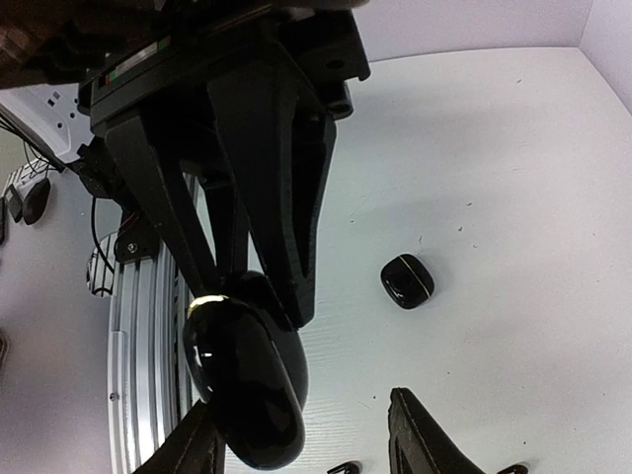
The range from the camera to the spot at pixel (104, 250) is 44.5cm.
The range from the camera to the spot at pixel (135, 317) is 38.6cm.
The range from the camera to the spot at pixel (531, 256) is 31.9cm.
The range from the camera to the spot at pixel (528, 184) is 35.4cm.
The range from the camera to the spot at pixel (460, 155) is 39.2cm.
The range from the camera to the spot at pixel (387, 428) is 28.5cm.
